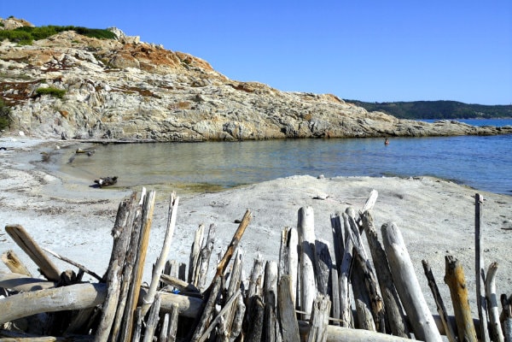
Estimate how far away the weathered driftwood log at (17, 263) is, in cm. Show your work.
Opposite edges: (7, 250), (29, 276)
True size ≈ 33.6 cm
Apparent size = √((29 − 7)² + (276 − 250)²) = 34 px
Focal length ≈ 400 px
Depth = focal length × true size ÷ apparent size = 400 × 33.6 ÷ 34 = 395.3 cm
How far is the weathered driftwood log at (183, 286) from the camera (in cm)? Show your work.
Opposite edges: (160, 278), (201, 295)
True size ≈ 41.0 cm
Apparent size = √((201 − 160)² + (295 − 278)²) = 44 px
Depth = focal length × true size ÷ apparent size = 400 × 41.0 ÷ 44 = 372.7 cm
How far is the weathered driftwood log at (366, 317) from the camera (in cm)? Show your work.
Opposite edges: (359, 298), (366, 329)
True size ≈ 27.9 cm
Apparent size = √((366 − 359)² + (329 − 298)²) = 32 px
Depth = focal length × true size ÷ apparent size = 400 × 27.9 ÷ 32 = 348.8 cm
